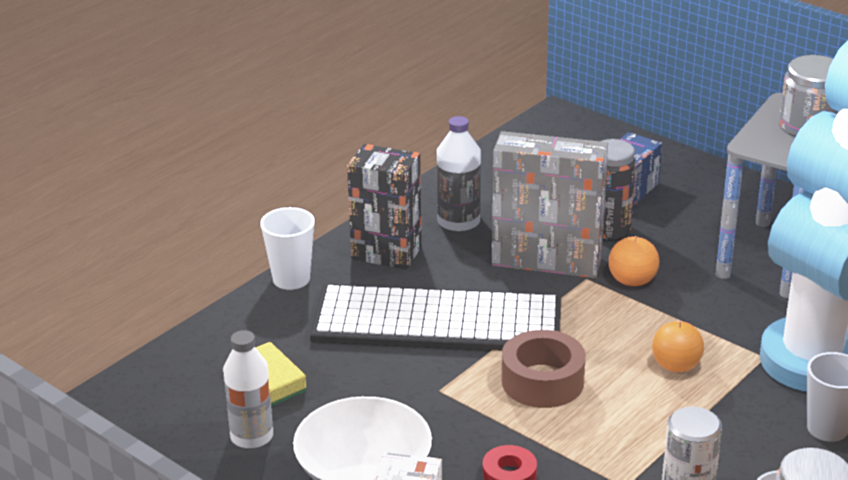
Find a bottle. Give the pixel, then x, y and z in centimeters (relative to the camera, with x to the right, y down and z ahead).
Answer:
[247,393], at (-22.8, 19.8, 204.7)

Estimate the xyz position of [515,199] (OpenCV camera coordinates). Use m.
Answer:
(0.137, -0.061, 2.372)

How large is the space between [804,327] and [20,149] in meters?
2.50

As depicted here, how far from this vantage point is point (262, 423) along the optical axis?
2.08 meters

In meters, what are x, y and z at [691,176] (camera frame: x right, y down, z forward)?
(0.449, -0.107, 2.664)

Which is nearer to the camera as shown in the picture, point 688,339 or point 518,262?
point 688,339

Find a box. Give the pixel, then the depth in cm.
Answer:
(548,203), 236.2 cm

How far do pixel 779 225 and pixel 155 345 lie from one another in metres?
0.90

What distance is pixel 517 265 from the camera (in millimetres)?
2436

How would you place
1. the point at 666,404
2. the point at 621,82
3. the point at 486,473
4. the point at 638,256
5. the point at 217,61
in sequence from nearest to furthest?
the point at 486,473 < the point at 666,404 < the point at 638,256 < the point at 621,82 < the point at 217,61

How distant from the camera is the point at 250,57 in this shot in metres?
4.50

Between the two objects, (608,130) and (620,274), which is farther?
(608,130)

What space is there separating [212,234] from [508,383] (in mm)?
1691

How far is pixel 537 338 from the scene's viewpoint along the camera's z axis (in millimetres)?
2209

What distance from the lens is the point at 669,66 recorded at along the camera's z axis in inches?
106.44

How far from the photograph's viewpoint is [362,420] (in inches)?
82.62

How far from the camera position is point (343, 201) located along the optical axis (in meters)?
3.85

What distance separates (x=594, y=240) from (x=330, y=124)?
188.3cm

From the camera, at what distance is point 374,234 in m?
2.43
